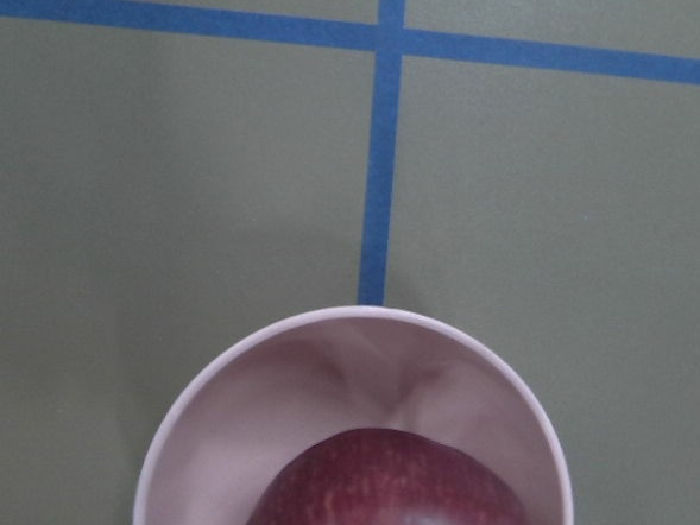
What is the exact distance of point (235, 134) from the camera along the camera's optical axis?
20.5cm

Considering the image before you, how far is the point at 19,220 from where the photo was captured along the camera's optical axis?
0.198m

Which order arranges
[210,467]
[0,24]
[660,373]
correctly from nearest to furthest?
1. [210,467]
2. [0,24]
3. [660,373]

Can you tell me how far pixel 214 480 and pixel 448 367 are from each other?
8.4cm

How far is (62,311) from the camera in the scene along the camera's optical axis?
199 mm

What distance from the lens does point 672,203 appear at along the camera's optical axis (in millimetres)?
220

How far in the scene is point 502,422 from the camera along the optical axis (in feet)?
0.553

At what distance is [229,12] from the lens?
0.668 ft

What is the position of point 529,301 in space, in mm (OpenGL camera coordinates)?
(70, -15, -215)

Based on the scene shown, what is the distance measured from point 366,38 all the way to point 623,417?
178mm

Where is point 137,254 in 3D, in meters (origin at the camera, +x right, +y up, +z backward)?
(-0.078, 0.003, -0.201)

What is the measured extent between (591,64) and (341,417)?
6.48 inches

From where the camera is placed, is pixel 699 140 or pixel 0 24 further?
pixel 699 140

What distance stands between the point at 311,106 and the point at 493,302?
4.01 inches

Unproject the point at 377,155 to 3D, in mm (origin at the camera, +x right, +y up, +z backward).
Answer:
(10, 40, -208)

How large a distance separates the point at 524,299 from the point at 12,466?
0.199 metres

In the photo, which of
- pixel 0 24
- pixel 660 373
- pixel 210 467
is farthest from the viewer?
pixel 660 373

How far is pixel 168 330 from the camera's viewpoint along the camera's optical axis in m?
0.201

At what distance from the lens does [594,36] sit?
0.716 ft

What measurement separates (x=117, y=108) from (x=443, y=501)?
0.171 metres

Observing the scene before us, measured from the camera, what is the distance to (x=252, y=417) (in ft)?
0.603

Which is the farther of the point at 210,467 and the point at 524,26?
the point at 524,26

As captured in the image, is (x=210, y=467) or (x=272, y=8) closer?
(x=210, y=467)
